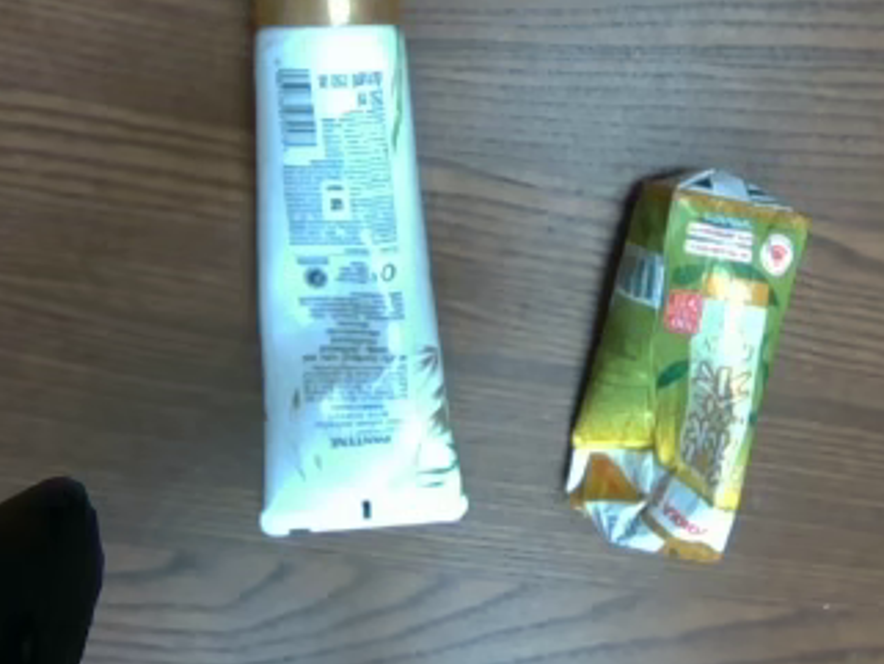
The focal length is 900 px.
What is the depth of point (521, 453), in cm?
35.5
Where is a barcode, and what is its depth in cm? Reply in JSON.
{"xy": [293, 75], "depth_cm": 29.0}
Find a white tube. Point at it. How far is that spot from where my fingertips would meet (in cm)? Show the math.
Where the fingertips would meet: at (542, 532), depth: about 9.5 cm
White tube: at (362, 450), depth: about 32.4 cm
Forward = object depth - fingertip depth = 32.4 - 9.5 = 22.9 cm
Right of the fingertips: about -6.8 cm
Down from the fingertips: about 5.2 cm
Distance = sqrt(forward^2 + right^2 + down^2) = sqrt(22.9^2 + (-6.8)^2 + 5.2^2) = 24.4 cm
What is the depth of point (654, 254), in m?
0.318
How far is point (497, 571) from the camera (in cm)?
35.8
